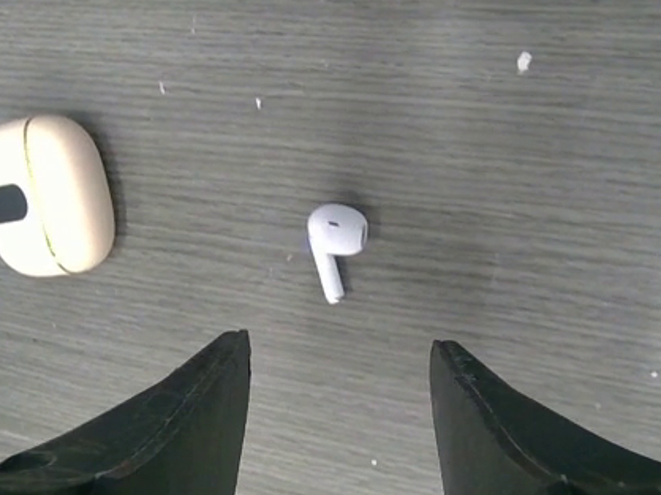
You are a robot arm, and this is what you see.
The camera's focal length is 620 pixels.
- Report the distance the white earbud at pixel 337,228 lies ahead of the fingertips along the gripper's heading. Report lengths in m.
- 0.048 m.
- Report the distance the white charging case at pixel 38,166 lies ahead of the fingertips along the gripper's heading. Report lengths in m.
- 0.071 m.
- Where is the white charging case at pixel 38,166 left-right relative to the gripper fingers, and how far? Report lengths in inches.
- Left by 3.8 in.
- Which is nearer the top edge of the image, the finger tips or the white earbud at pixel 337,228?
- The white earbud at pixel 337,228.
